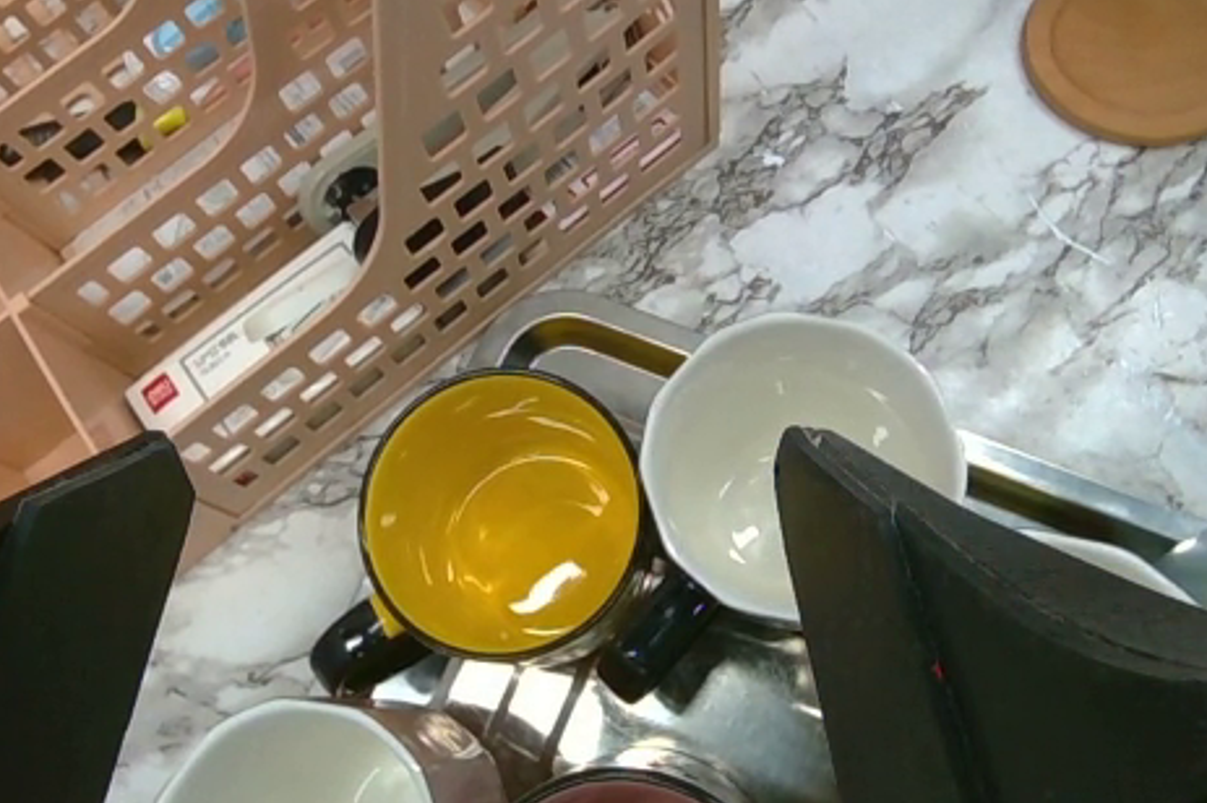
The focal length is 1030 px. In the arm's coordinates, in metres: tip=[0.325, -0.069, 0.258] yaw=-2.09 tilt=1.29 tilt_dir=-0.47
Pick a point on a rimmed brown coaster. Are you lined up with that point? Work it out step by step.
Rimmed brown coaster: pixel (1140, 45)
Where the gripper would land if it went straight down: (595, 608)
Offset right in the image ~ 0.222 m
Offset up in the image ~ 0.225 m
Image right, in the arm's axes = (cos(yaw), sin(yaw)) = (cos(-2.09), sin(-2.09)) = (-0.496, -0.868)
Image up, in the arm's axes = (-sin(yaw), cos(yaw)) = (0.868, -0.496)
Move = offset right * image right + offset up * image up = 0.222 * (-0.496, -0.868) + 0.225 * (0.868, -0.496) = (0.085, -0.304) m
New position = tip + move = (0.325, -0.069) + (0.085, -0.304) = (0.410, -0.373) m
Distance to move = sqrt(0.085**2 + (-0.304)**2) = 0.316 m
Lined up (within 0.02 m)? 0.316 >= 0.02, so no
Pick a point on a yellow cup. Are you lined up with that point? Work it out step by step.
Yellow cup: pixel (504, 533)
Where the gripper would land if it went straight down: (595, 608)
Offset right in the image ~ -0.041 m
Offset up in the image ~ 0.040 m
Image right, in the arm's axes = (cos(yaw), sin(yaw)) = (cos(-2.09), sin(-2.09)) = (-0.496, -0.868)
Image up, in the arm's axes = (-sin(yaw), cos(yaw)) = (0.868, -0.496)
Move = offset right * image right + offset up * image up = -0.041 * (-0.496, -0.868) + 0.040 * (0.868, -0.496) = (0.055, 0.016) m
New position = tip + move = (0.325, -0.069) + (0.055, 0.016) = (0.380, -0.053) m
Distance to move = sqrt(0.055**2 + 0.016**2) = 0.057 m
Lined up (within 0.02 m)? 0.057 >= 0.02, so no
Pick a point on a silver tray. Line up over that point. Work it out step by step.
Silver tray: pixel (736, 705)
Where the gripper would land if it went straight down: (595, 608)
Offset right in the image ~ 0.039 m
Offset up in the image ~ -0.022 m
Image right, in the arm's axes = (cos(yaw), sin(yaw)) = (cos(-2.09), sin(-2.09)) = (-0.496, -0.868)
Image up, in the arm's axes = (-sin(yaw), cos(yaw)) = (0.868, -0.496)
Move = offset right * image right + offset up * image up = 0.039 * (-0.496, -0.868) + (-0.022) * (0.868, -0.496) = (-0.038, -0.023) m
New position = tip + move = (0.325, -0.069) + (-0.038, -0.023) = (0.287, -0.092) m
Distance to move = sqrt((-0.038)**2 + (-0.023)**2) = 0.044 m
Lined up before the move (within 0.02 m)? 0.044 >= 0.02, so no
